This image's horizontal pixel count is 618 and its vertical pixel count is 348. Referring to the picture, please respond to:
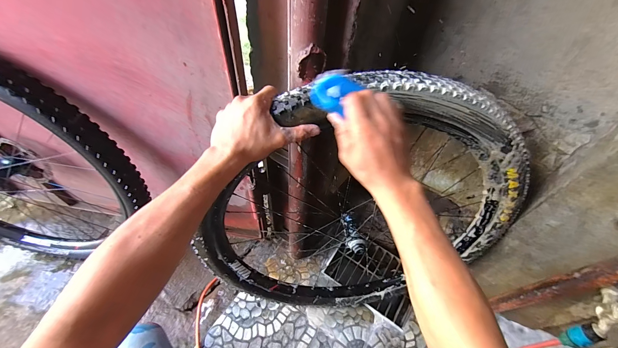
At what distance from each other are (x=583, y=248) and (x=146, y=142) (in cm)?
100.3

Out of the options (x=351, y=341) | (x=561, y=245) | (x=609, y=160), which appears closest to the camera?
(x=609, y=160)

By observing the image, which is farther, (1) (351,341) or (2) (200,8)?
(1) (351,341)

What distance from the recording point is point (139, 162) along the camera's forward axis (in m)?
0.678

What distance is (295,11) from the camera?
33.8 cm

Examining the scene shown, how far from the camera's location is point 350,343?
791 millimetres

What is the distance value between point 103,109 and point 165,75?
188 mm

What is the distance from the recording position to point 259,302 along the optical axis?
83.5 centimetres

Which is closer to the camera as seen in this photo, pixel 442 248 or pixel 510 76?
pixel 442 248

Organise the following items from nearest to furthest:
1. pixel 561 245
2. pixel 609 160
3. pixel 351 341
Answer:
pixel 609 160 → pixel 561 245 → pixel 351 341

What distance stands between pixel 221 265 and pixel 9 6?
59.3 cm

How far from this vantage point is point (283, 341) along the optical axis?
0.778 meters

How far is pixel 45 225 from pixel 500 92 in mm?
1378

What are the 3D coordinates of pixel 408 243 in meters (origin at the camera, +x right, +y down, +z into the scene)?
(0.120, 0.084, 0.324)

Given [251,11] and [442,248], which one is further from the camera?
[251,11]

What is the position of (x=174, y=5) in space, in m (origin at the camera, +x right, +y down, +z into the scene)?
(-0.196, -0.245, 0.390)

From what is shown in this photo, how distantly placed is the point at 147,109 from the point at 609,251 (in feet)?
3.202

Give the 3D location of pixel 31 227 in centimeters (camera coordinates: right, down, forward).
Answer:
(-92.5, 18.0, 89.4)

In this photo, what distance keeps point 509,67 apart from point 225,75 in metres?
0.520

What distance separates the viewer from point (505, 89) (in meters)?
0.528

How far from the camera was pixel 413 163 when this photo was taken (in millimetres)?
752

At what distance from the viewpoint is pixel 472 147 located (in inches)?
18.59

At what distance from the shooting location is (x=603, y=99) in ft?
1.514
